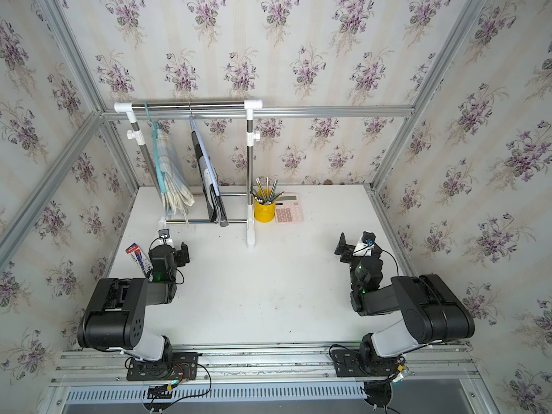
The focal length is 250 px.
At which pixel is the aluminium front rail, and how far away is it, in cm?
(276, 365), 76.1 cm
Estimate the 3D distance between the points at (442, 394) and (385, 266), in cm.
39.8
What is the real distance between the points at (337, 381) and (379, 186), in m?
0.895
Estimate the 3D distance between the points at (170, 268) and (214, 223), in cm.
25.2
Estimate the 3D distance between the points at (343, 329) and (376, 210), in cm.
59.1
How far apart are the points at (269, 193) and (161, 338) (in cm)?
65.1
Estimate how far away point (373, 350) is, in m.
0.652
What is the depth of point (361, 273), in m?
0.709
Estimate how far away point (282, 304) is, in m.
0.868
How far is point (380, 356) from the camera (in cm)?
62.9
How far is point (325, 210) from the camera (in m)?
1.130
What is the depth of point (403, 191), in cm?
108.3
